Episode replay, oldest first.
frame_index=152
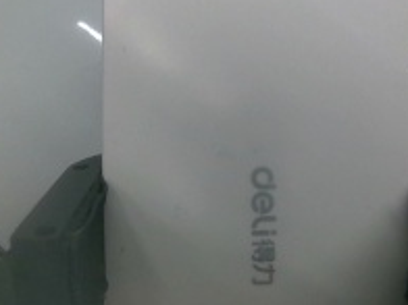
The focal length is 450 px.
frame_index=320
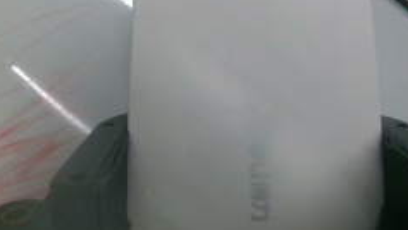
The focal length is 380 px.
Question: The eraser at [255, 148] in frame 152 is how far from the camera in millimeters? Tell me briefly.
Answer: Estimated at 83 mm.

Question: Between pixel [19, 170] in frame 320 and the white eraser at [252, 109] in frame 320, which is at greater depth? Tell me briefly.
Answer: pixel [19, 170] in frame 320

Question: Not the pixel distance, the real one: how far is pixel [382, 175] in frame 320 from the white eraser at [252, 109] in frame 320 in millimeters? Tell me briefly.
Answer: About 34 mm apart.

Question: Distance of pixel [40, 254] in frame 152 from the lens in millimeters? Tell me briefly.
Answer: 68 mm from the camera.

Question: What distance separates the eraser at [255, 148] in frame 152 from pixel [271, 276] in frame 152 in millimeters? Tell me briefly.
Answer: Approximately 24 mm.

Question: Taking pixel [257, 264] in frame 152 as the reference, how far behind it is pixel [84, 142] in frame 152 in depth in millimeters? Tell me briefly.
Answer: 56 mm farther.

